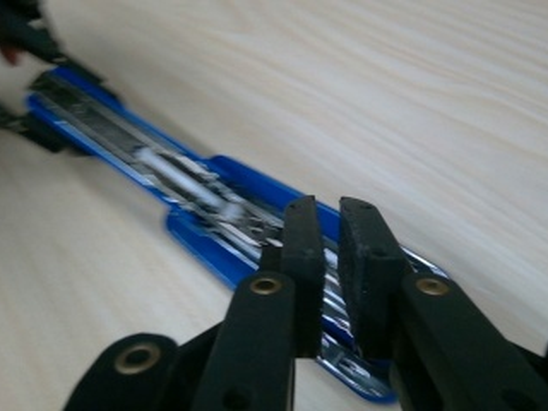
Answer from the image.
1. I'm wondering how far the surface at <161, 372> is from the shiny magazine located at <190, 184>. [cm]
About 11.7 centimeters, straight-line.
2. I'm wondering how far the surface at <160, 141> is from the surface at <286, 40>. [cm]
About 10.1 centimeters, straight-line.
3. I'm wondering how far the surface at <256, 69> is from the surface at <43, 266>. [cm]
About 16.2 centimeters, straight-line.
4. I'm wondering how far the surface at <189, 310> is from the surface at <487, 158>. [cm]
About 15.3 centimeters, straight-line.
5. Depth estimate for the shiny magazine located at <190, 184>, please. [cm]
Roughly 16.5 centimeters.
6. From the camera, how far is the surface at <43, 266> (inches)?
Its depth is about 8.3 inches.
